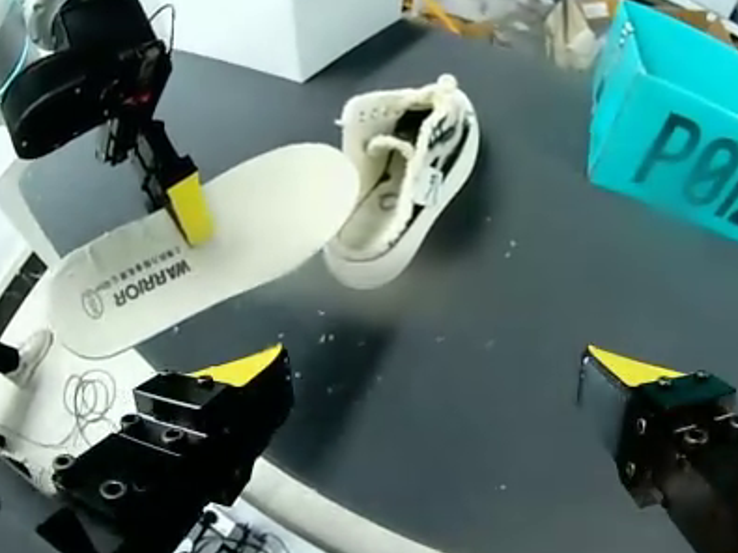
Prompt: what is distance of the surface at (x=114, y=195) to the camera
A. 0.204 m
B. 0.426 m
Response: B. 0.426 m

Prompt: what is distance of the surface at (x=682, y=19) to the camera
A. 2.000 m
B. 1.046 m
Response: B. 1.046 m

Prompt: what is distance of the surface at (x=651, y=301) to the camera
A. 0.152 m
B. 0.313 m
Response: B. 0.313 m

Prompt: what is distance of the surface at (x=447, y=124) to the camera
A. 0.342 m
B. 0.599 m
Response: A. 0.342 m

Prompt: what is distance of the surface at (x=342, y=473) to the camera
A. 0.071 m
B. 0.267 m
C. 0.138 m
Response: B. 0.267 m

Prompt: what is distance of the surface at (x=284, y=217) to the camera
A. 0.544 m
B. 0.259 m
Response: B. 0.259 m

